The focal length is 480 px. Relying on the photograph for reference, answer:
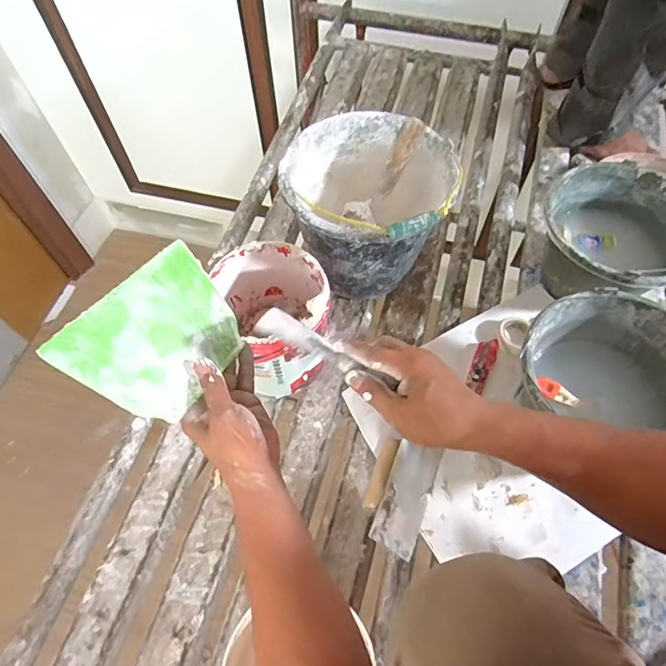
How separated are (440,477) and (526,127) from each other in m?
0.796

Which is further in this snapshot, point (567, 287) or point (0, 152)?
point (0, 152)

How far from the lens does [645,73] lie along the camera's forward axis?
814 mm

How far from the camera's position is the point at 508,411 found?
16.07 inches

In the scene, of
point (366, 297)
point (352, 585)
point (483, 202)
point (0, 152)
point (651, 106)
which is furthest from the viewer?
point (0, 152)

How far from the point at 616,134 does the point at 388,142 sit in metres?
0.508

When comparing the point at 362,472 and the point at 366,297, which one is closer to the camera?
the point at 362,472

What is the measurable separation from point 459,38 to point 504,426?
1238 millimetres

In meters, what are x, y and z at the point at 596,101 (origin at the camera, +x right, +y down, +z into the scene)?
(0.490, -0.430, 0.884)

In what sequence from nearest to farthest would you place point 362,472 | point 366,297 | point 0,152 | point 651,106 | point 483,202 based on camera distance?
1. point 362,472
2. point 366,297
3. point 483,202
4. point 651,106
5. point 0,152

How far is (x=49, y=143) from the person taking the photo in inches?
86.82

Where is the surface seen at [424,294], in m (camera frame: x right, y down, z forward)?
(0.167, -0.070, 0.870)

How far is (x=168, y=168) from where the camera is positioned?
7.728 ft

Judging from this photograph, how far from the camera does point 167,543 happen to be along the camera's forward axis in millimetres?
681

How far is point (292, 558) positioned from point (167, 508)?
35.4 centimetres

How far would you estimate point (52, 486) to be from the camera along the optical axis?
2194mm

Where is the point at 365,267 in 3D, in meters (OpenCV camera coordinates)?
(0.052, -0.105, 0.763)

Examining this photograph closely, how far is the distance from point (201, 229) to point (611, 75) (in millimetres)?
2143

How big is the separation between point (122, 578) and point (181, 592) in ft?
0.277

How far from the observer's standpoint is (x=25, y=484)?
2.173 metres

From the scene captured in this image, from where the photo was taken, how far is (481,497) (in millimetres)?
691

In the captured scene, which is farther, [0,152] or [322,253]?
[0,152]

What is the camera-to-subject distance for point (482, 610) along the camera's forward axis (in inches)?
12.33
